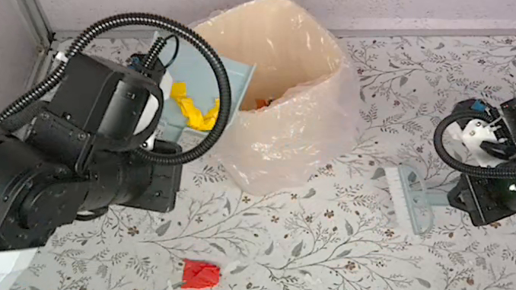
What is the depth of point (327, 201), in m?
0.99
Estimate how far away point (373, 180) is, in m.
1.02
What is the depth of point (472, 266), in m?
0.91
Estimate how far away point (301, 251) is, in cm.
92.8
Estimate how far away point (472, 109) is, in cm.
70.2
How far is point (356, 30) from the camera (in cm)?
127.6
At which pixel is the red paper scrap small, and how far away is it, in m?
(194, 274), 0.889 m
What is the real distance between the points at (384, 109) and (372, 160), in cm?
13.0
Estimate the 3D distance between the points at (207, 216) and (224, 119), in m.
0.54
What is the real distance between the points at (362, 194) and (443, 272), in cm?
18.3
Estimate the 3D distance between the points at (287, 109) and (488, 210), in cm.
28.8
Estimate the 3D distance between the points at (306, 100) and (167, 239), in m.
0.37
